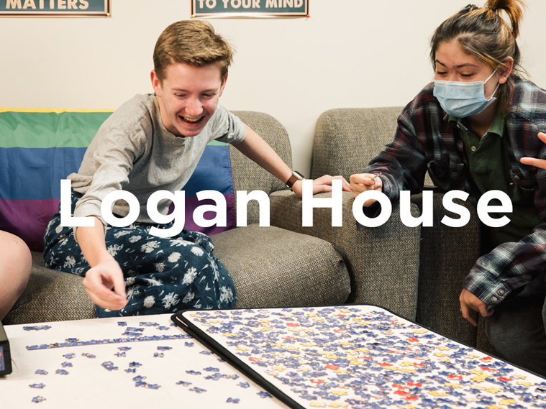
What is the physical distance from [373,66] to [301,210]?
36.4 inches

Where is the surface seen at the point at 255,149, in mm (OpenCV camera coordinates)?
(-50, -161, 2340)

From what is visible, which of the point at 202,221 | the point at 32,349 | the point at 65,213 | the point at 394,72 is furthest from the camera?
the point at 394,72

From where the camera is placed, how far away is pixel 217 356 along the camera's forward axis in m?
1.17

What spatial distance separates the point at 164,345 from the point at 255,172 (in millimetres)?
1522

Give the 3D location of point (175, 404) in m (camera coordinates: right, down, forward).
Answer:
(-0.12, 0.24, 0.96)

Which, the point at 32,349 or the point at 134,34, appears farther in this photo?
the point at 134,34

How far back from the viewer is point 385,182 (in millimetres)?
2165

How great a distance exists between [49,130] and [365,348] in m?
1.60

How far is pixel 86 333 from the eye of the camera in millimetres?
1278

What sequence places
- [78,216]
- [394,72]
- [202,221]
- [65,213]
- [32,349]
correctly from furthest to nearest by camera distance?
[394,72]
[202,221]
[65,213]
[78,216]
[32,349]

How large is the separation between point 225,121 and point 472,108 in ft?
2.19

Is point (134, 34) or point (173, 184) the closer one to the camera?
point (173, 184)

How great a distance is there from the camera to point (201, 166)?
8.29 feet

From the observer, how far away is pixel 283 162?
2430 mm

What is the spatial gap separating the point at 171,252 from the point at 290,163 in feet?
3.33

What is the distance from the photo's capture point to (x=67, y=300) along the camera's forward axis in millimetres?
1879

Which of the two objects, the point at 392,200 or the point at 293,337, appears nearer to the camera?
the point at 293,337

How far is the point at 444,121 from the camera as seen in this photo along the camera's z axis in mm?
2198

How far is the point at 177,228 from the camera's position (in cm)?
209

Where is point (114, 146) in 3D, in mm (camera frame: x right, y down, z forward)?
(-373, -136, 1913)

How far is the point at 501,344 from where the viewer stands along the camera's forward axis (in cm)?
199

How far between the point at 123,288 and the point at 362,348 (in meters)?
0.43
